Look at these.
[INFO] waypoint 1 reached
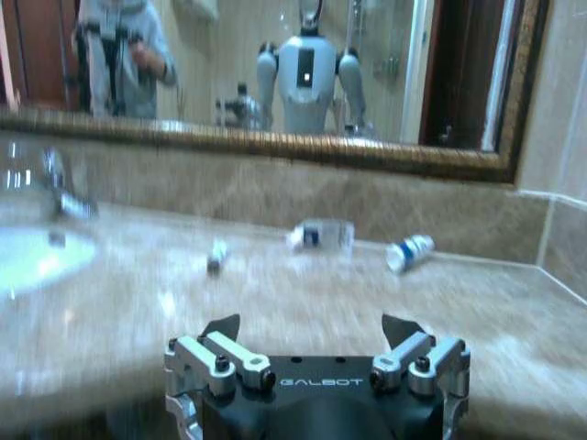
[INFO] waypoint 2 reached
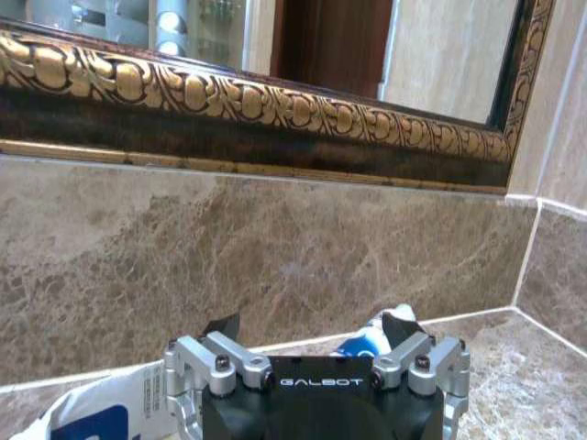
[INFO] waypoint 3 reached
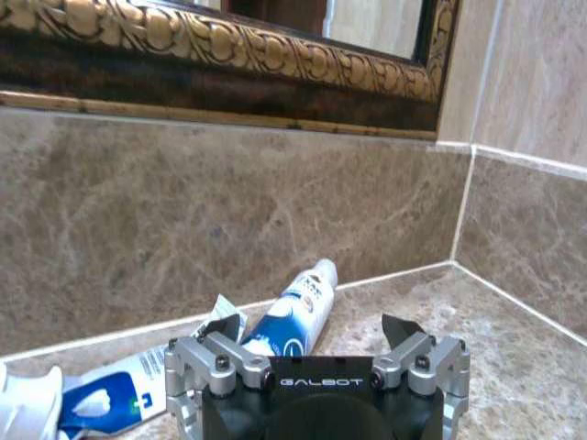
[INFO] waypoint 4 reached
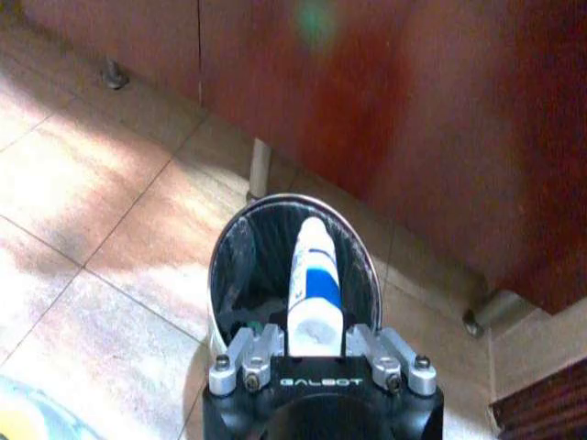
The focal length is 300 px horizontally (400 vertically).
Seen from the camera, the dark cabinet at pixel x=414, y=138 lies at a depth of 47.0cm.
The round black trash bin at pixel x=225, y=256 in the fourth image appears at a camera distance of 41.2cm.
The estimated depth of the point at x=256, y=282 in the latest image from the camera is 50.3cm.
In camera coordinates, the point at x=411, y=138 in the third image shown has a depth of 33.1cm.
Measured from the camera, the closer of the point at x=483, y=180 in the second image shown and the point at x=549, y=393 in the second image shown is the point at x=549, y=393 in the second image shown.
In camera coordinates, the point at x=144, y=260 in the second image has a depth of 22.4cm.
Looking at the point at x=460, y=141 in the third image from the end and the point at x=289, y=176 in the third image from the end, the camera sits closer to the point at x=289, y=176 in the third image from the end.
